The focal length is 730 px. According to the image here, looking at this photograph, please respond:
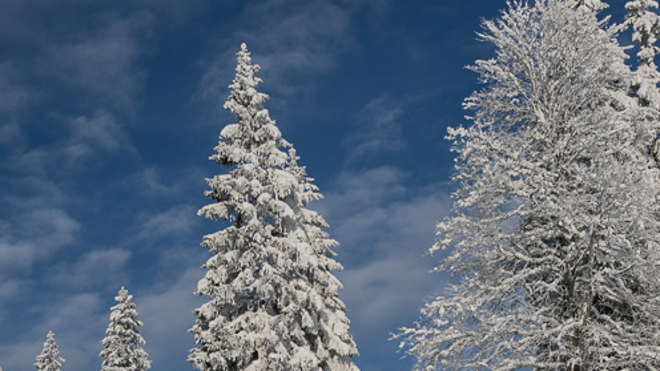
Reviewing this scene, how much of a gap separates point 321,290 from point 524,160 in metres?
17.3

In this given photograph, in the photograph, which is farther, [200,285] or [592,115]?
[200,285]

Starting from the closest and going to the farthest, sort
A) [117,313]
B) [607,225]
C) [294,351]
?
[607,225] < [294,351] < [117,313]

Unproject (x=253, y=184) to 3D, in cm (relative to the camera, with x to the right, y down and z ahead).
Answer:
(-276, -1, 2714)

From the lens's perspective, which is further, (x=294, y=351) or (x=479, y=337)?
(x=294, y=351)

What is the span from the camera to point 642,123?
58.6 ft

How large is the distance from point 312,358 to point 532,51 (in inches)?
535

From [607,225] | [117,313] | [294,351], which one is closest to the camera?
[607,225]

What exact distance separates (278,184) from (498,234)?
12750 millimetres

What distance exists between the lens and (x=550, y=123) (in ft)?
56.3

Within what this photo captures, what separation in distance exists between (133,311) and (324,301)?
16.8m

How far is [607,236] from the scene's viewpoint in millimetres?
15450

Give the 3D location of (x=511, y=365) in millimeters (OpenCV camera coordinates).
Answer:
(4039, 3989, 15617)

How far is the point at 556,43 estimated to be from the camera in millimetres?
17607

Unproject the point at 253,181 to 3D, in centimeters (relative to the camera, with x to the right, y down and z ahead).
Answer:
(-276, -11, 2718)

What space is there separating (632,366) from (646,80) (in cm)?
1144

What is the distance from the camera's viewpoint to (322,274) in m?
31.4

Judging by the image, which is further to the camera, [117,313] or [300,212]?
[117,313]

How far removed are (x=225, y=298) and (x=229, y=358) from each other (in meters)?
2.13

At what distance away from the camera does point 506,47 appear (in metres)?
18.0

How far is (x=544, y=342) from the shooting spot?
16.1m

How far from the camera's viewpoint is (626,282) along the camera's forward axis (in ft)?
55.0

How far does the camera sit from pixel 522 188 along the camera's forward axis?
16464 millimetres
